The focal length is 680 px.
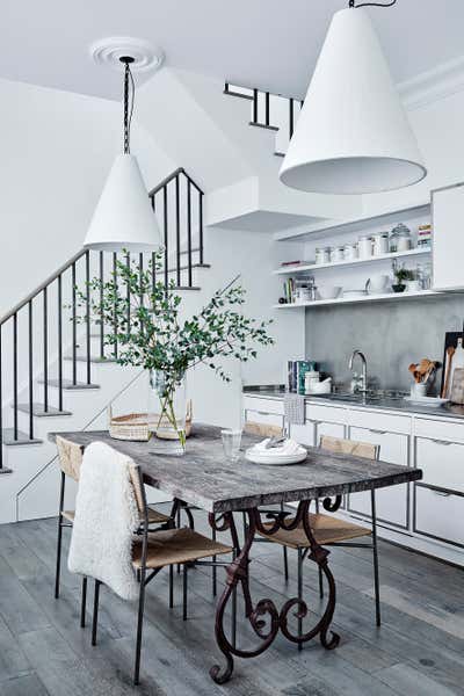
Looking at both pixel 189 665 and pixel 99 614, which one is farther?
pixel 99 614

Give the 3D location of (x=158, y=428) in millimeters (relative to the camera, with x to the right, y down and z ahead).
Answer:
(-380, 416, 3492)

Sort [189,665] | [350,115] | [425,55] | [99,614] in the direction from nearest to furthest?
[350,115], [189,665], [99,614], [425,55]

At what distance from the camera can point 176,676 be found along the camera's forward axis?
2619 mm

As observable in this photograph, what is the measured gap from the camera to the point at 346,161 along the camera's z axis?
2195mm

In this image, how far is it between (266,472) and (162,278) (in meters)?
3.39

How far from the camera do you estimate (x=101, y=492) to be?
2.80 metres

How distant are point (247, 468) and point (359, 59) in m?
1.65

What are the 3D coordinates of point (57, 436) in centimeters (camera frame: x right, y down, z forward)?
(-90, 46, 350)

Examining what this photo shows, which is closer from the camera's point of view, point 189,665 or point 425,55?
point 189,665

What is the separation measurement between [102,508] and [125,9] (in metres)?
2.40

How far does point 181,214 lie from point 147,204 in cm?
328

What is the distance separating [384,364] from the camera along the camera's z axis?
531cm

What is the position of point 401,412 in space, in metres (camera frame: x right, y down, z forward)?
(1.07, 0.41, 4.27)

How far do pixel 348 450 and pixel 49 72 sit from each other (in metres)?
2.91

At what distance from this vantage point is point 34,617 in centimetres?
318

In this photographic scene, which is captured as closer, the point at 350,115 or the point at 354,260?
the point at 350,115

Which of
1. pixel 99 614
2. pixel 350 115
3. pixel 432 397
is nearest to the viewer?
pixel 350 115

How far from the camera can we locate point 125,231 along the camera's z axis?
10.8 ft

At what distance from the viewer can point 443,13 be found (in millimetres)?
3428

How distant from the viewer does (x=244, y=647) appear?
2.87 meters

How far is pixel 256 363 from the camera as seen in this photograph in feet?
19.6

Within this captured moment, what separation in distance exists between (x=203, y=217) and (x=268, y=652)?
3.74 m
